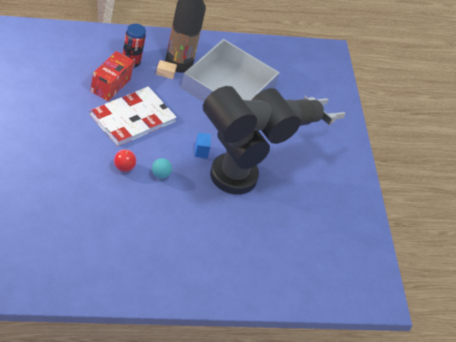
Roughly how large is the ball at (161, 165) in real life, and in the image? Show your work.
True span ≈ 5.4 cm
Opposite edges: (161, 158), (161, 177)
Span in pixels = 177 - 158 = 19 px
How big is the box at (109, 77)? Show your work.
True span ≈ 14.9 cm
Opposite edges: (94, 93), (129, 58)
Span in pixels = √((129 - 94)² + (93 - 58)²) = 49 px
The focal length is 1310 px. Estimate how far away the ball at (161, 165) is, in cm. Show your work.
Depth = focal length × true span / span in pixels = 1310 × 5.4 / 19 = 372.3 cm
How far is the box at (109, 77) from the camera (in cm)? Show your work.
Depth = focal length × true span / span in pixels = 1310 × 14.9 / 49 = 398.3 cm
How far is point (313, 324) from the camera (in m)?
3.484
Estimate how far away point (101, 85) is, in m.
3.853
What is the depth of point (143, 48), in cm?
396.1
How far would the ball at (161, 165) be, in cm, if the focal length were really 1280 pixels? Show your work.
Depth = focal length × true span / span in pixels = 1280 × 5.4 / 19 = 363.8 cm
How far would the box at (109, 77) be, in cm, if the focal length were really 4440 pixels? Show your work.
Depth = focal length × true span / span in pixels = 4440 × 14.9 / 49 = 1350.1 cm
